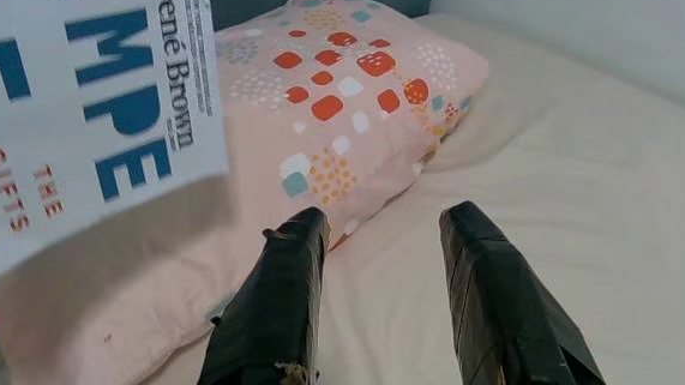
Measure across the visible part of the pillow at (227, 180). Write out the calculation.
Physical size ≈ 54.8 cm
Endpoints: (7, 364), (416, 23)
Size in pixels = √((416 - 7)² + (364 - 23)²) = 533 px
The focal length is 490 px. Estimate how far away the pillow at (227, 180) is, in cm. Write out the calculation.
Distance from the camera = focal length · physical size / size in pixels = 490 · 54.8 / 533 = 50.4 cm
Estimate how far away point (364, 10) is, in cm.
63.1
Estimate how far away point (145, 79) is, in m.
0.250
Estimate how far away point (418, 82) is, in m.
0.549
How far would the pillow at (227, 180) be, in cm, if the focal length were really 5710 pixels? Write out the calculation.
Distance from the camera = focal length · physical size / size in pixels = 5710 · 54.8 / 533 = 587.1 cm
